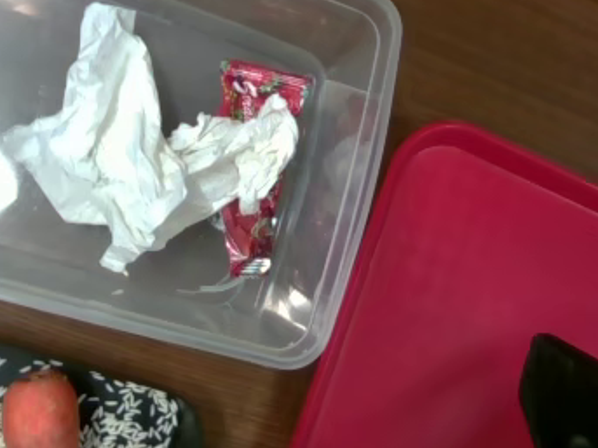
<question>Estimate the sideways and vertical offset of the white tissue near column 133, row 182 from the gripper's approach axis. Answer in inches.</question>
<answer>left 2.5 inches / down 2.8 inches</answer>
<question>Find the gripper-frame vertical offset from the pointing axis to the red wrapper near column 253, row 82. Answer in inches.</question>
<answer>down 1.4 inches</answer>
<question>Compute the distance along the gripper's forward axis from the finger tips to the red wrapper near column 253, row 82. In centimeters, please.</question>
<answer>~26.2 centimeters</answer>
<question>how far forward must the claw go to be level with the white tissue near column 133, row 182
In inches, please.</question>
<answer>~7.8 inches</answer>
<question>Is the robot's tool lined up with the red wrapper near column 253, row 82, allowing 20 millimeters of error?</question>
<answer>no</answer>
